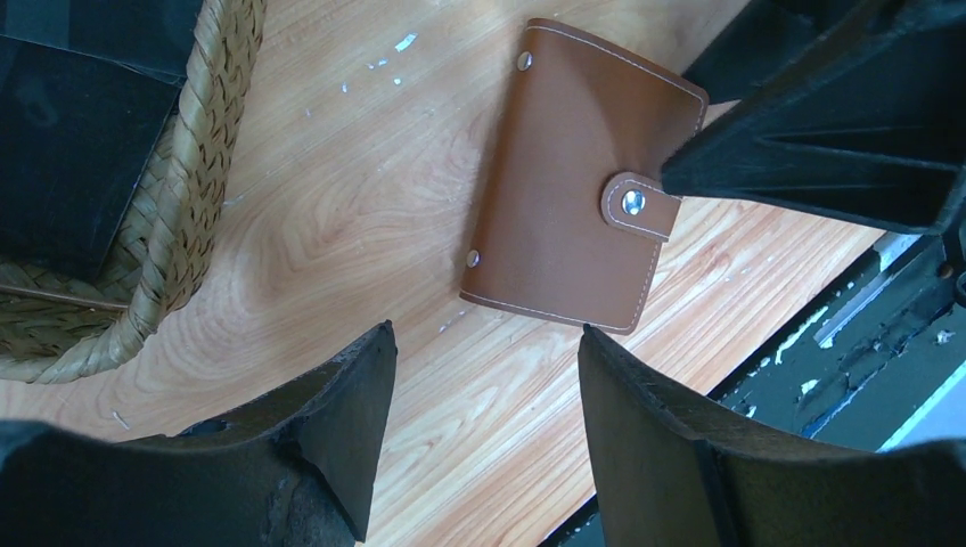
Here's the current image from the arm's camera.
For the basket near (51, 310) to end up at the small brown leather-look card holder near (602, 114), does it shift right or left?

Right.

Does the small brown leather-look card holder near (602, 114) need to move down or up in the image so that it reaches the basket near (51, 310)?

Down.

